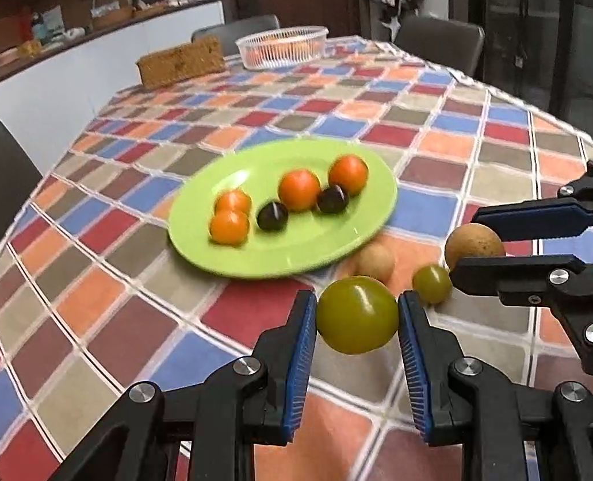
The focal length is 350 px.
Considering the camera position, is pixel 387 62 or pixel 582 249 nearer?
pixel 582 249

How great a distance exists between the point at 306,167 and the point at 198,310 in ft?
0.67

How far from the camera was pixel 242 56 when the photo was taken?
33.75 inches

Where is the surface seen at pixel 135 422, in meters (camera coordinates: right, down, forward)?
(-0.037, 0.040, 0.064)

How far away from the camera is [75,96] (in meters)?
1.50

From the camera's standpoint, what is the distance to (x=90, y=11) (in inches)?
62.16

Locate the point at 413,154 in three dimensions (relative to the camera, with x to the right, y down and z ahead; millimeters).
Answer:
(135, -100, 387)

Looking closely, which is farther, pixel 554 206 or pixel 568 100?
pixel 568 100

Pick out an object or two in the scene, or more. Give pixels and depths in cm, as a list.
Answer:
- white basket [282,46]: 82.2 cm
- green plate [269,257]: 27.4 cm
- small green fruit [431,283]: 21.7 cm
- checkered cloth [131,326]: 25.6 cm
- wicker box [181,62]: 87.0 cm

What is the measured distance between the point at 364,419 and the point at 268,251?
0.505 ft

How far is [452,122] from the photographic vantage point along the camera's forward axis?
0.45 metres

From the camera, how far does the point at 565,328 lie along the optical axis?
0.09 metres

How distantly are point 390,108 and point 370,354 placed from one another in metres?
0.42

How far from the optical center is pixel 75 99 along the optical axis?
1498mm

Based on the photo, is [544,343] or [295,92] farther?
[295,92]

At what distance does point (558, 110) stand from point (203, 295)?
1618 mm

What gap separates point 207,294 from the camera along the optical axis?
0.890 feet

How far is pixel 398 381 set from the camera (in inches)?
7.50
